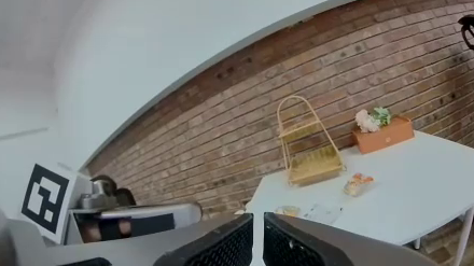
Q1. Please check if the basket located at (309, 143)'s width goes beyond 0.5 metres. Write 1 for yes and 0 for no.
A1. 0

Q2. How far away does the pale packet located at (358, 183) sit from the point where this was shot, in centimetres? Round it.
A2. 40 centimetres, roughly.

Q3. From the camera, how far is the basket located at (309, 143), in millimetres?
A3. I'd say 817 millimetres.

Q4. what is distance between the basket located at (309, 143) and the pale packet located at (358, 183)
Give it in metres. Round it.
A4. The distance is about 0.43 metres.

